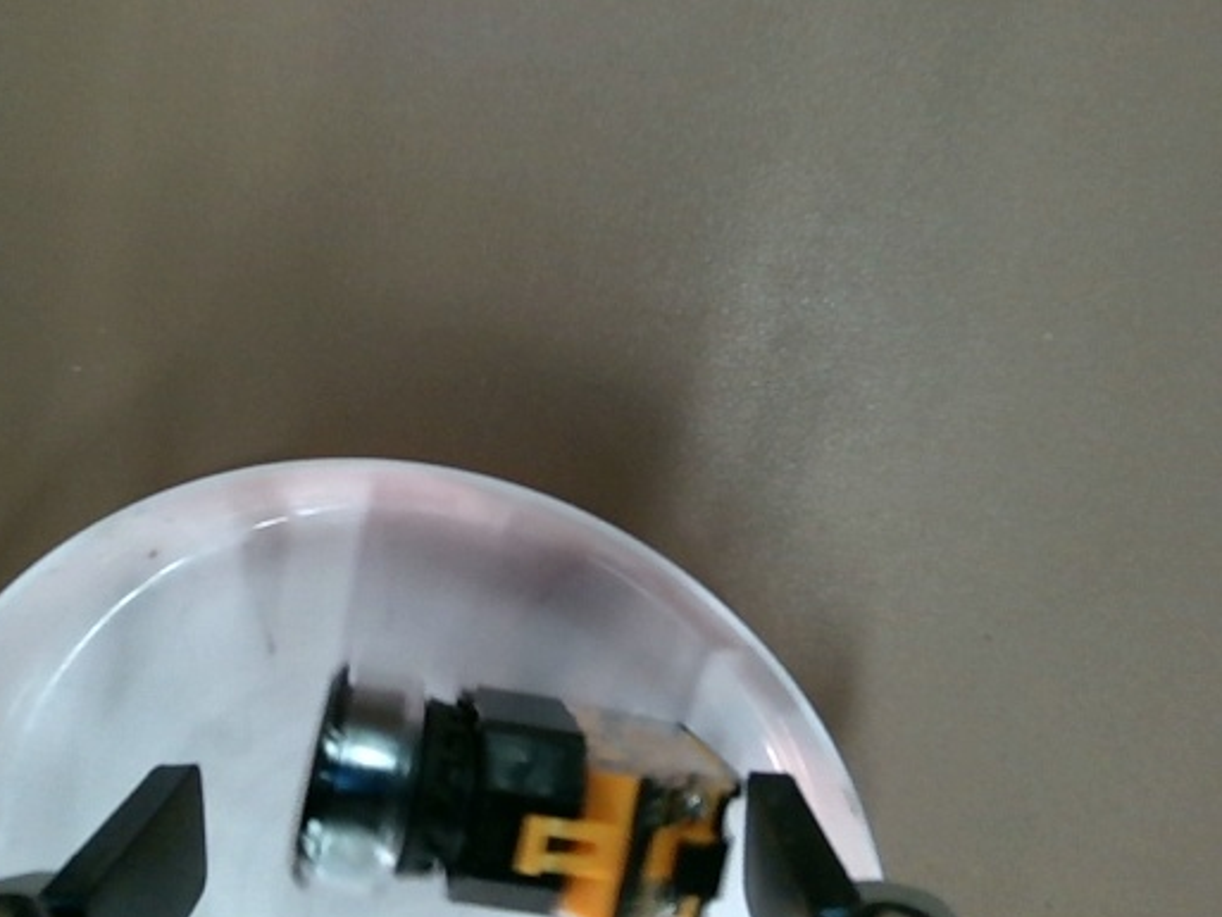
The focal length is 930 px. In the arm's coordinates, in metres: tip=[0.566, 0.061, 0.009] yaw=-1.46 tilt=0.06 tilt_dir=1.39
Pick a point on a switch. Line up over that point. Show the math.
Switch: pixel (527, 815)
Going straight down, the gripper lands at: (483, 794)
Offset right in the picture ~ 0.009 m
Offset up in the picture ~ 0.006 m (measured in the arm's xy plane; from this camera angle, the point appears below the landing spot)
Picture right, in the arm's axes = (cos(yaw), sin(yaw)) = (cos(-1.46), sin(-1.46)) = (0.111, -0.994)
Picture up, in the arm's axes = (-sin(yaw), cos(yaw)) = (0.994, 0.111)
Move = offset right * picture right + offset up * picture up = 0.009 * (0.111, -0.994) + 0.006 * (0.994, 0.111) = (0.007, -0.008) m
New position = tip + move = (0.566, 0.061) + (0.007, -0.008) = (0.573, 0.053) m
Length of the move = sqrt(0.007**2 + (-0.008)**2) = 0.011 m
Lined up before moving (within 0.02 m)? 0.011 < 0.02, so yes
